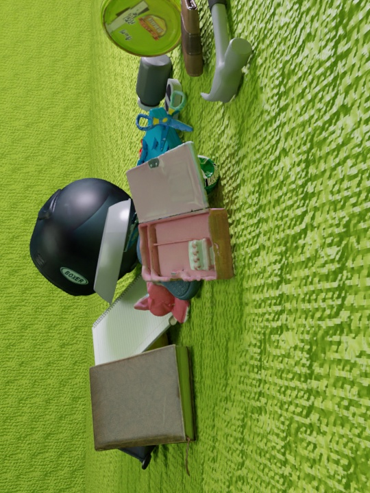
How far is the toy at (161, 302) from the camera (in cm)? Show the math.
Edges: (135, 303), (185, 320)
True size parallel to the image plane ≈ 8.6 cm
Size in the image = √((185 − 135)² + (320 − 303)²) = 53 px
Focal length ≈ 630 px
Distance = focal length × true size ÷ size in the image = 630 × 8.6 ÷ 53 = 102.2 cm
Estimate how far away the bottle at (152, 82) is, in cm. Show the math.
Edges: (157, 56), (149, 109)
True size parallel to the image plane ≈ 10.1 cm
Size in the image = √((157 − 149)² + (109 − 56)²) = 54 px
Distance = focal length × true size ÷ size in the image = 630 × 10.1 ÷ 54 = 117.8 cm
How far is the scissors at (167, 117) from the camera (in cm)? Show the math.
Edges: (167, 96), (179, 143)
True size parallel to the image plane ≈ 8.0 cm
Size in the image = √((179 − 167)² + (143 − 96)²) = 49 px
Distance = focal length × true size ÷ size in the image = 630 × 8.0 ÷ 49 = 102.9 cm
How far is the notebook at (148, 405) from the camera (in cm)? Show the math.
Edges: (145, 351), (146, 450)
True size parallel to the image plane ≈ 15.6 cm
Size in the image = √((146 − 145)² + (450 − 351)²) = 99 px
Distance = focal length × true size ÷ size in the image = 630 × 15.6 ÷ 99 = 99.3 cm
